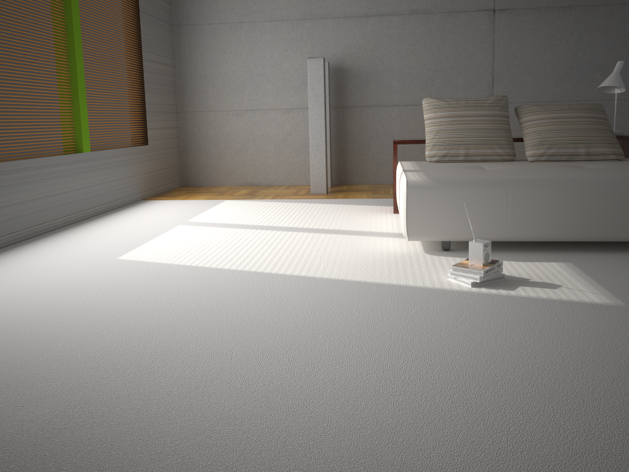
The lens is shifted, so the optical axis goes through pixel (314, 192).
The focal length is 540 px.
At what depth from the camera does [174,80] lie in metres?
7.78

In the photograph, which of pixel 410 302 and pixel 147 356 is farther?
pixel 410 302

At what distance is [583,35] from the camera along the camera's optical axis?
7.11 meters

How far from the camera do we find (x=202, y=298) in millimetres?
2914

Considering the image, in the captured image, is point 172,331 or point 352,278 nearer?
point 172,331

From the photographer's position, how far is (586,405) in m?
1.75

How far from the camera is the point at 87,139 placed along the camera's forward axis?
5.47 m

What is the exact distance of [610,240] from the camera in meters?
3.60

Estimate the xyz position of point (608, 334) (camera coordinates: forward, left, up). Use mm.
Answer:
(2305, -1247, -603)

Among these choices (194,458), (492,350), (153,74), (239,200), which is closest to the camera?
(194,458)

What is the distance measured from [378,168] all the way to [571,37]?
305 centimetres

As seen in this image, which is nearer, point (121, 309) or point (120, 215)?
point (121, 309)

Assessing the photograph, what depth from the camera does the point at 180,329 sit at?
2.49 metres

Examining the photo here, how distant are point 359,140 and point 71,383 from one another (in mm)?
6035

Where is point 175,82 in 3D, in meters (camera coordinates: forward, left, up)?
(7.83, 2.01, 1.59)

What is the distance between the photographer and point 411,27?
290 inches

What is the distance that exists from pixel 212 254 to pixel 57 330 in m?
1.44

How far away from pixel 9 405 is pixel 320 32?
6482 millimetres

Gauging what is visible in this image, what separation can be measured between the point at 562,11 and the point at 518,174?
4.41m

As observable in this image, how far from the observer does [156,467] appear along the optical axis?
1.49 metres

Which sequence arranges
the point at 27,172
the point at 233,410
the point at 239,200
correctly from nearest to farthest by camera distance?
the point at 233,410 → the point at 27,172 → the point at 239,200

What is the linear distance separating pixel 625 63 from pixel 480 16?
6.50 feet

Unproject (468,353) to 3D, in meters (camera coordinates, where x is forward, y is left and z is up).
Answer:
(2.16, -0.61, -0.64)
